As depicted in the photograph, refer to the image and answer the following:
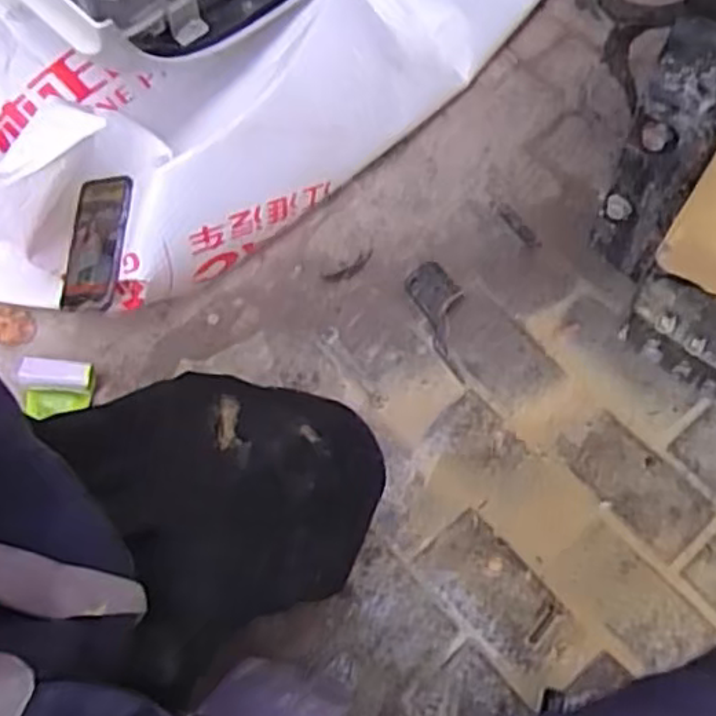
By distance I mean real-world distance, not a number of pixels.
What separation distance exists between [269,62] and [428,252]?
0.33 metres

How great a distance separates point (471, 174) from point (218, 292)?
379 mm

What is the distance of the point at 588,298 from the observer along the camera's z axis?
3.323 ft

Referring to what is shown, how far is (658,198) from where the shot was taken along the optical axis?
466 millimetres

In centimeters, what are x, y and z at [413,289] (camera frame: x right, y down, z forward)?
(7.0, -8.6, 101.5)

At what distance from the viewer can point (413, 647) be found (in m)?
0.86

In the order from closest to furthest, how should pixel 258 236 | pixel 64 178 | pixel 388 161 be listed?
pixel 64 178, pixel 258 236, pixel 388 161

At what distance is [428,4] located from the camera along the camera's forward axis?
3.802ft

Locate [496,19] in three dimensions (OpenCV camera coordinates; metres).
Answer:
(0.199, -0.486, 1.157)

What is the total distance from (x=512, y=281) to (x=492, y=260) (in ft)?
0.13

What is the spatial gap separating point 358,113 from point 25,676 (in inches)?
35.38

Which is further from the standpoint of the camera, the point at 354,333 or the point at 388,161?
the point at 388,161

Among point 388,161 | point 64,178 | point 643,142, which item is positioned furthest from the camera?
point 388,161

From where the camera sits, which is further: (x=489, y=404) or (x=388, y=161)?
(x=388, y=161)

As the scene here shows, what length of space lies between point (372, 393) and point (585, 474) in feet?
0.86

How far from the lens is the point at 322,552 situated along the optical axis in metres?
0.69

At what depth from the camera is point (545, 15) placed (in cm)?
119.9

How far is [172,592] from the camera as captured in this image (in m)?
0.56

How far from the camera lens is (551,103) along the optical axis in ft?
3.71

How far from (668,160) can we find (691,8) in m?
0.08

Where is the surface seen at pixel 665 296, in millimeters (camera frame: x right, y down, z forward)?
(190, -38, 498)

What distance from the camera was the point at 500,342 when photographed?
39.01 inches

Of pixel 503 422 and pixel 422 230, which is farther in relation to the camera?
pixel 422 230
